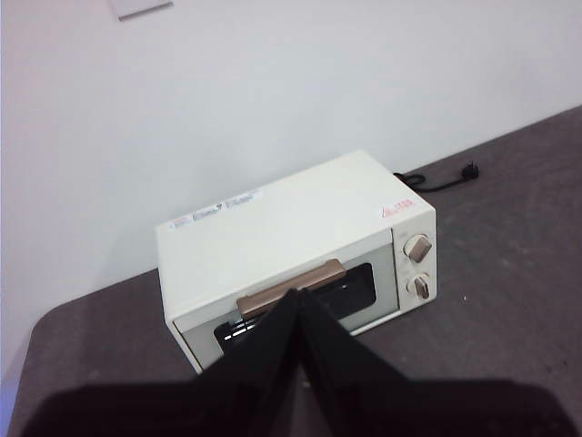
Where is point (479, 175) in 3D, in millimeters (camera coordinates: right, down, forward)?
(395, -95, 900)

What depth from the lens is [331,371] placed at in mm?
81

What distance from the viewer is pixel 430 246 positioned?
53.8cm

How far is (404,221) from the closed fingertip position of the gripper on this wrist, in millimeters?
420

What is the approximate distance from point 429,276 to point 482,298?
0.397 feet

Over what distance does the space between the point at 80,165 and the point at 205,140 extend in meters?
0.220

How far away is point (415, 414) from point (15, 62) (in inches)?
30.56

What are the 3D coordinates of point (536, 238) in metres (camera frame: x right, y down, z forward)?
(0.417, 0.033, 0.727)

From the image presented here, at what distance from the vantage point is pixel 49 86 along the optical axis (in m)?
0.660

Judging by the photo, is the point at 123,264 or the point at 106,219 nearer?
the point at 106,219

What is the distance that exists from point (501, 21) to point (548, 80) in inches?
8.82

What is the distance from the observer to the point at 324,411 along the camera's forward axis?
0.088 meters

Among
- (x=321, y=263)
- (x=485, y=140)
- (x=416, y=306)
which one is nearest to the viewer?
(x=321, y=263)

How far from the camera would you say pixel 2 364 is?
0.856 metres

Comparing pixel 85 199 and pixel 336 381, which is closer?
pixel 336 381

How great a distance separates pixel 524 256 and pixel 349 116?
417 millimetres

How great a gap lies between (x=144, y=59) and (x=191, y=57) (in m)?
0.076

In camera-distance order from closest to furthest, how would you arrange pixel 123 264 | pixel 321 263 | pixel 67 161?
pixel 321 263, pixel 67 161, pixel 123 264

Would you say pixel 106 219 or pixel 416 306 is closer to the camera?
pixel 416 306

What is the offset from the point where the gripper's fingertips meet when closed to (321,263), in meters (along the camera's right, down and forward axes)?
(0.028, 0.026, 0.388)

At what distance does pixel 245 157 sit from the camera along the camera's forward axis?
82.7 centimetres

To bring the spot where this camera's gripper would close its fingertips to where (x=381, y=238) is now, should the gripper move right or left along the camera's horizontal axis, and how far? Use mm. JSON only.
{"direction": "right", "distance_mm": 105}

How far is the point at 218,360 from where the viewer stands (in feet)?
0.286

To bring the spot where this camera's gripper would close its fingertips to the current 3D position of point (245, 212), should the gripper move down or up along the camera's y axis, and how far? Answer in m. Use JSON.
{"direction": "up", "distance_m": 0.039}

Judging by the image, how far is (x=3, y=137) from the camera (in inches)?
26.56

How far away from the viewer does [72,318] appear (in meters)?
0.814

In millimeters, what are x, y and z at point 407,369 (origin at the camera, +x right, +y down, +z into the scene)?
(155, 212, 586)
